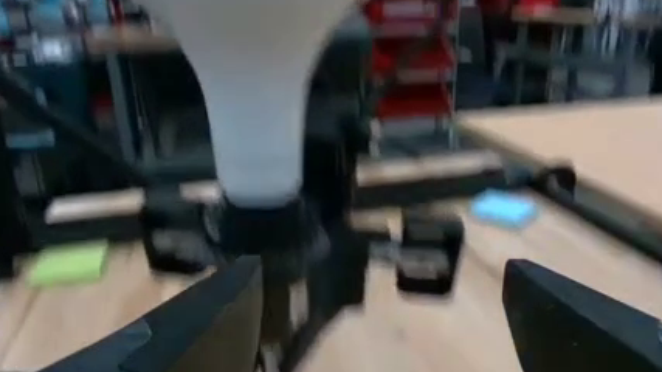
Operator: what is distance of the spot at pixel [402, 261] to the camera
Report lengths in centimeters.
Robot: Approximately 30 centimeters
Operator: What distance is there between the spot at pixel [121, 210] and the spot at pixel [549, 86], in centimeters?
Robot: Approximately 372 centimeters
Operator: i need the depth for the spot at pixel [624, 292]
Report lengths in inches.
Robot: Approximately 20 inches
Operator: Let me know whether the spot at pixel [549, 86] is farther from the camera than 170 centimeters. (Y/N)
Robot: Y
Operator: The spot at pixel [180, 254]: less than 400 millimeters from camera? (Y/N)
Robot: Y
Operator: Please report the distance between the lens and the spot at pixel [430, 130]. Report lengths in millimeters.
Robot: Approximately 3469 millimeters
